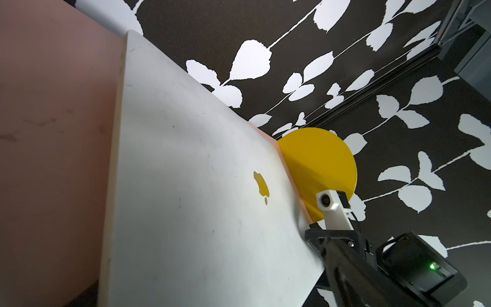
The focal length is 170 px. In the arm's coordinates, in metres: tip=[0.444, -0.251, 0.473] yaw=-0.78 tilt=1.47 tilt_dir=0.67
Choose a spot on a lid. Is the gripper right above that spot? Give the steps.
Lid: pixel (199, 186)
Where the gripper would land: (213, 259)
Gap right in the image ≈ -0.023 m
Gap up in the image ≈ 0.038 m
Image right, in the arm's axes = (cos(yaw), sin(yaw)) = (cos(-0.78), sin(-0.78)) = (0.711, -0.703)
Image up, in the arm's axes = (-sin(yaw), cos(yaw)) = (0.703, 0.711)
Move = gap right × image right + gap up × image up = -0.023 × (0.711, -0.703) + 0.038 × (0.703, 0.711) = (0.010, 0.043) m
Target = tip + move = (0.444, -0.251) + (0.010, 0.043) = (0.454, -0.208) m
Distance to move = √(0.010² + 0.043²) = 0.044 m
Lined up (within 0.02 m)? 0.044 ≥ 0.02, so no
